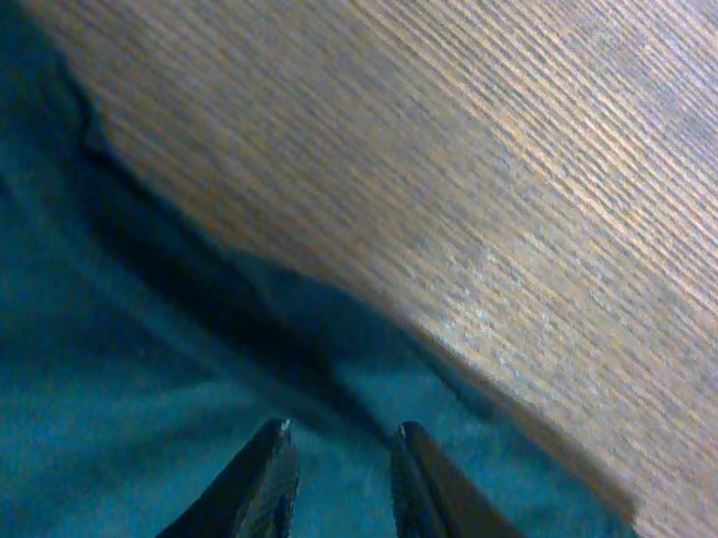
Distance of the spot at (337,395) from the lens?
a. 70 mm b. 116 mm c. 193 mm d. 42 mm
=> b
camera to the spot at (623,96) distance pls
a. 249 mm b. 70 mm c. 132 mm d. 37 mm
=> c
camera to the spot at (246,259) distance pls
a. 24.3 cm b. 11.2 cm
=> b
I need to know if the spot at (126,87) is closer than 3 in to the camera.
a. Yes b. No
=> b
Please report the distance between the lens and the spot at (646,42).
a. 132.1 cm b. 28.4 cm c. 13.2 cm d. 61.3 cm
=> c
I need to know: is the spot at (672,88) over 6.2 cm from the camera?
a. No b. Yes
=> b
